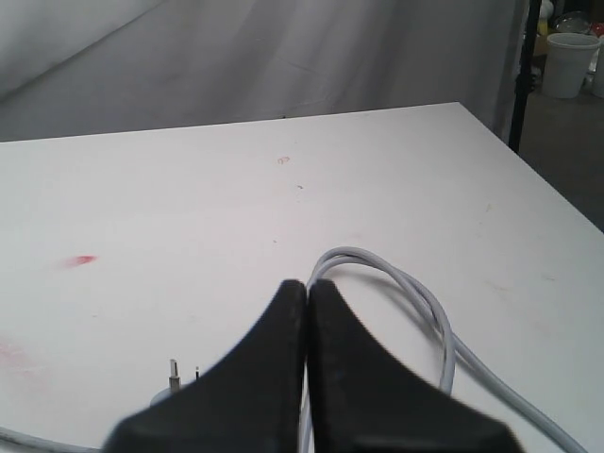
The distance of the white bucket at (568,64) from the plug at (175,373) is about 106 in.
